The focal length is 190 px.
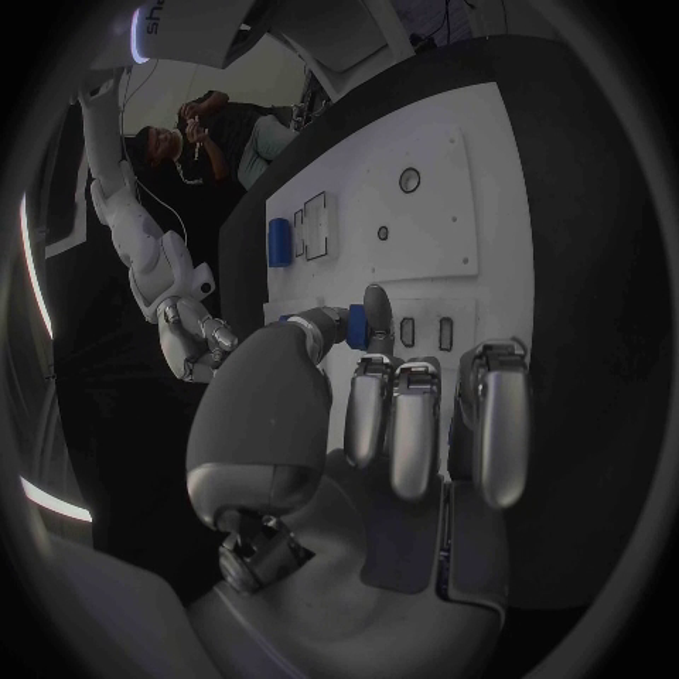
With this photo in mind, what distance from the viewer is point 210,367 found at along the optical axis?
0.220 metres

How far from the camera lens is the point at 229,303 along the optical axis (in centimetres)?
50.4

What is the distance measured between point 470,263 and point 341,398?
0.198m

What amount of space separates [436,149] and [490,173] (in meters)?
0.053

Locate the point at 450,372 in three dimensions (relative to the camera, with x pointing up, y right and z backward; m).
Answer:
(-0.023, 0.102, -0.162)

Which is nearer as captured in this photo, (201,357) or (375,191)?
(375,191)

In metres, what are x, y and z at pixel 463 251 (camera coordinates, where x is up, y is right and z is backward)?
(0.061, 0.103, -0.136)

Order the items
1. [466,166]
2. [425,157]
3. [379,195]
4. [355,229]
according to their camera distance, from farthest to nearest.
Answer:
[355,229]
[379,195]
[425,157]
[466,166]

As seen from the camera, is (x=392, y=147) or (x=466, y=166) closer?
(x=466, y=166)

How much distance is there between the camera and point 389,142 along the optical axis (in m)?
0.166

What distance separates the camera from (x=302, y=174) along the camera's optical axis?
256 millimetres

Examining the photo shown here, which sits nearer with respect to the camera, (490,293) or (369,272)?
(490,293)

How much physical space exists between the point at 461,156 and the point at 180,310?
0.350 meters

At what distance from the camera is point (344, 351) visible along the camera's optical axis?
242 millimetres

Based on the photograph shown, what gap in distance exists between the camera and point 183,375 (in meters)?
0.203

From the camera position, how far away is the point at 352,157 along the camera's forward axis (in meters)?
0.198

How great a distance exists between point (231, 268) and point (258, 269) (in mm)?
176

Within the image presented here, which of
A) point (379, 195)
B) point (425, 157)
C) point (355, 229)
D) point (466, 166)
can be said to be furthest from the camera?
point (355, 229)

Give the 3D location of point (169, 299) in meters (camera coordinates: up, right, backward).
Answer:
(0.048, -0.244, -0.206)

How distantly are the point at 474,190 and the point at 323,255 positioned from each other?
0.170 meters

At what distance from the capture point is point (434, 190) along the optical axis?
142 millimetres

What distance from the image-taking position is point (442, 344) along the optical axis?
159mm

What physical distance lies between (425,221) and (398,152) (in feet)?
0.230
